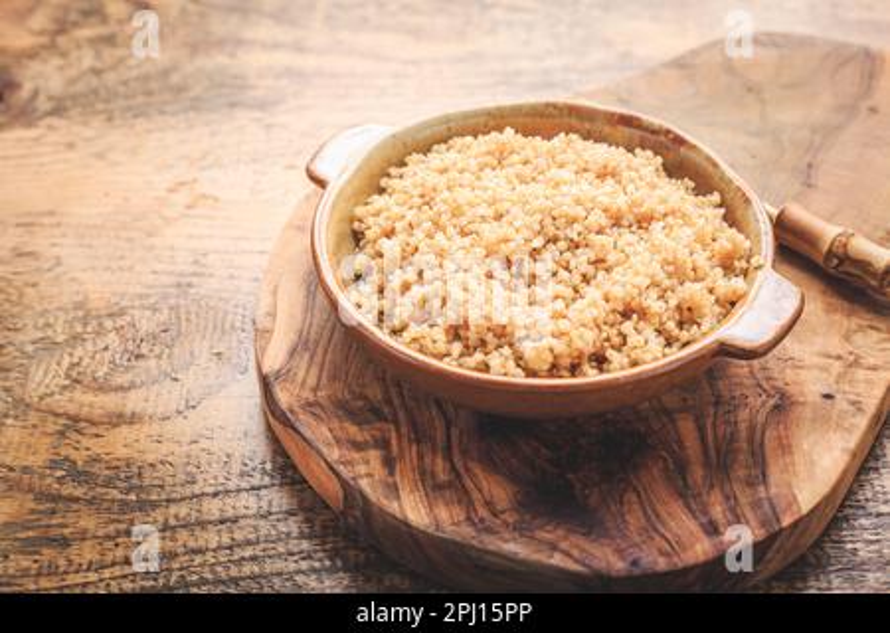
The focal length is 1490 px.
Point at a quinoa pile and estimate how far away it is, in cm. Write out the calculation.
Location: (542, 256)
Edge pixels: (356, 248), (752, 264)
Apparent size = √((752 - 356)² + (264 - 248)²) = 396 px
True size ≈ 14.3 cm
Distance = focal length · true size / apparent size = 1490 · 14.3 / 396 = 53.8 cm
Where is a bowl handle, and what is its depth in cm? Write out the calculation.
Location: (764, 319)
Edge pixels: (732, 357), (794, 285)
Apparent size = √((794 - 732)² + (357 - 285)²) = 95 px
True size ≈ 3.2 cm
Distance = focal length · true size / apparent size = 1490 · 3.2 / 95 = 50.2 cm
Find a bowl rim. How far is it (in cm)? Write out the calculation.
Location: (529, 380)
Edge pixels: (315, 262), (774, 254)
Apparent size = √((774 - 315)² + (262 - 254)²) = 459 px
True size ≈ 15.8 cm
Distance = focal length · true size / apparent size = 1490 · 15.8 / 459 = 51.3 cm
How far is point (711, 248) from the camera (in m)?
0.55
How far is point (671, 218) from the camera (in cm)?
55.3
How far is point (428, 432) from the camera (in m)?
0.53
